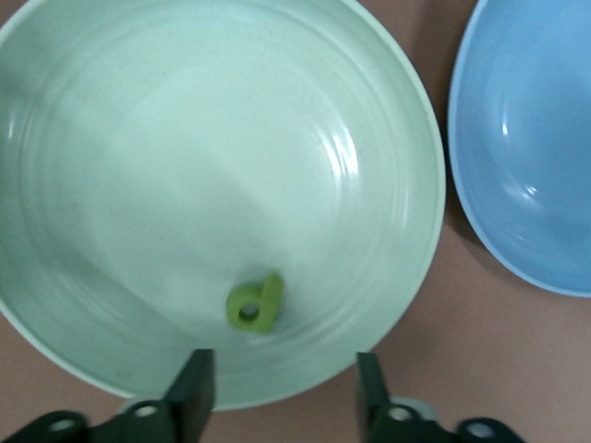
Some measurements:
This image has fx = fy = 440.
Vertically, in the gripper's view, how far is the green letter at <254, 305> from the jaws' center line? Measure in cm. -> up 1.5 centimetres
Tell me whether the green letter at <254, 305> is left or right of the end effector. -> left
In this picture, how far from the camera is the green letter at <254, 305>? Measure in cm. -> 22.0 centimetres
